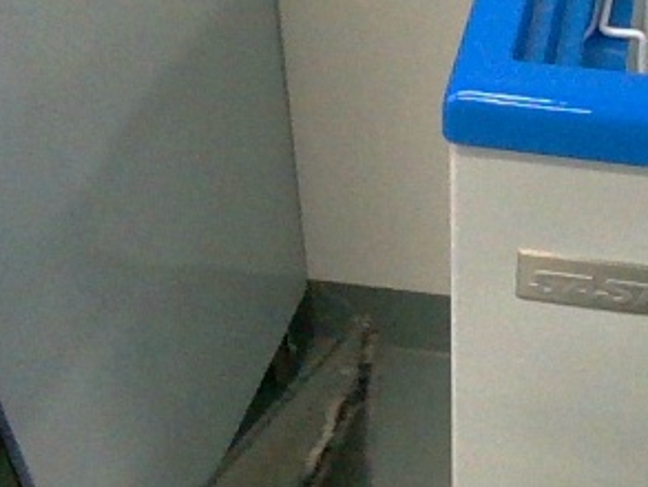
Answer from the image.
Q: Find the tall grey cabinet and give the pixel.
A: (29, 67)
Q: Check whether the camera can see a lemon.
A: nope
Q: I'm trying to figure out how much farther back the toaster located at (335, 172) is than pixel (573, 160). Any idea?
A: I can't find the toaster in this picture.
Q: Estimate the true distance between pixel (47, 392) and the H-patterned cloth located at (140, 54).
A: I don't see any H-patterned cloth in this image.
